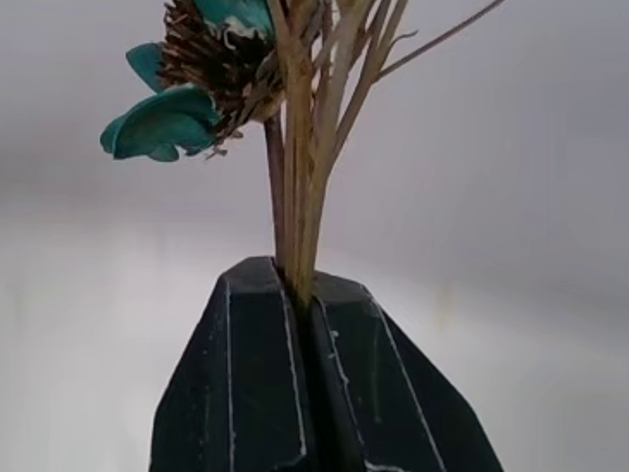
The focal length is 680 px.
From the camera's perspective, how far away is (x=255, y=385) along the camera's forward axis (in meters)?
0.07

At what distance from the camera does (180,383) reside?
0.230 ft

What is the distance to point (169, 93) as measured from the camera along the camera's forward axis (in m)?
0.10

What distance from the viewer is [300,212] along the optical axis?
91 millimetres

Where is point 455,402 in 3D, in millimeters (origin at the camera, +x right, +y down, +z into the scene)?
(14, 17, 72)

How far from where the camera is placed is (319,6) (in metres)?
0.09

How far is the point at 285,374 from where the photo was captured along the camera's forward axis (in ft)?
0.23

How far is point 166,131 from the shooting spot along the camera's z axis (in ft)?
0.32

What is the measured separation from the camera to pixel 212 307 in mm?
81

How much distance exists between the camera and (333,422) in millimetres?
68
